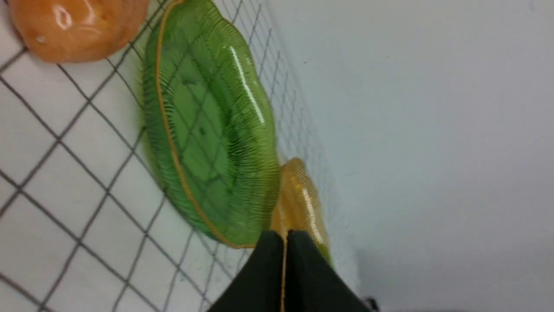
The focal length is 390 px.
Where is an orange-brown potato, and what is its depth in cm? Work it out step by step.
Position in the image: (74, 30)
Opposite edges: (18, 31), (137, 31)
Size in pixels = 137 - 18 = 119 px
True size ≈ 6.6 cm
Distance from the camera = focal length × true size / size in pixels = 390 × 6.6 / 119 = 21.6 cm
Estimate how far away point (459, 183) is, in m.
0.971
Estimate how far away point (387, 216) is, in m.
1.095
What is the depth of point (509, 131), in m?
0.846
